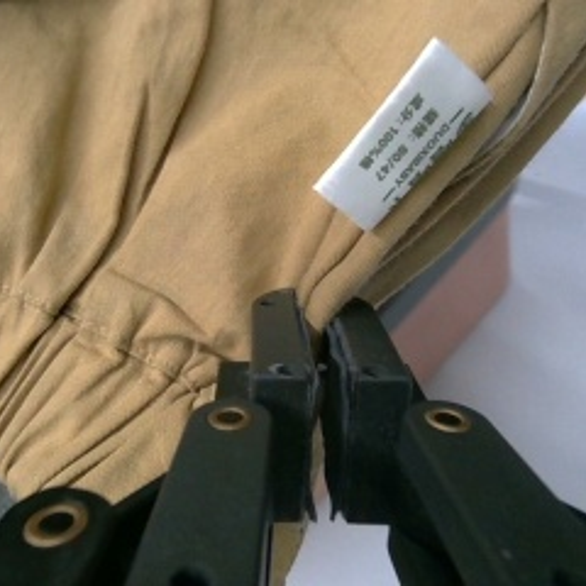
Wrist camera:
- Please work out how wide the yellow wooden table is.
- I can't see the yellow wooden table here.
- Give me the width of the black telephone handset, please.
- I can't find the black telephone handset in this picture.
